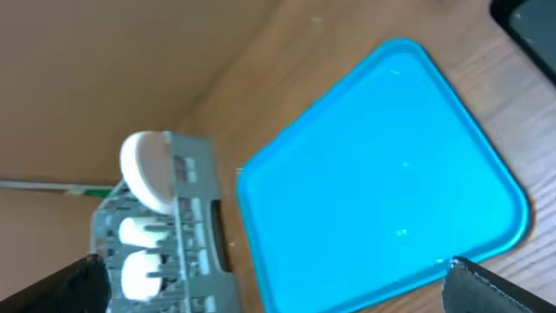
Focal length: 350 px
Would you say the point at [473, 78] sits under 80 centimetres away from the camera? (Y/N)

Y

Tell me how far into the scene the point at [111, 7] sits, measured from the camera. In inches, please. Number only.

24.2

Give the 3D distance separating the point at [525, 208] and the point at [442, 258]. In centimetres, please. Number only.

10.3

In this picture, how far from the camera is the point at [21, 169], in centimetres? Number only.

90.1

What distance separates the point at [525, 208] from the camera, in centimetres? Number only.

35.7

